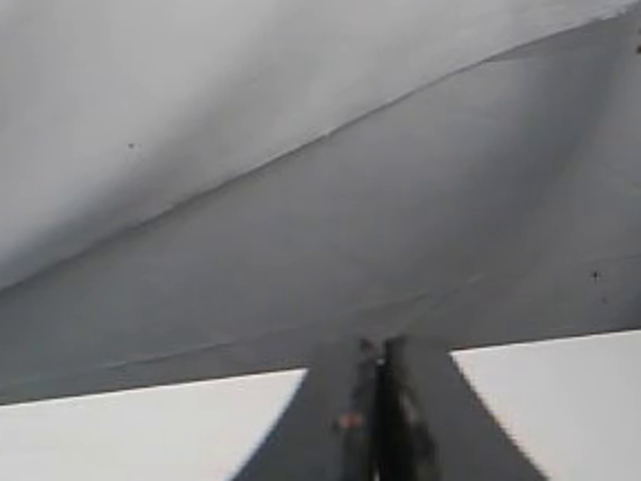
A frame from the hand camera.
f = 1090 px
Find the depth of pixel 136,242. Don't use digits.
One hundred seven centimetres

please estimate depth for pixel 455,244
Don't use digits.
One hundred twenty-four centimetres

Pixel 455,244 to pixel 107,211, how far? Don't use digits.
Forty-one centimetres

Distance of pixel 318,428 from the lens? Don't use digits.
Nine centimetres

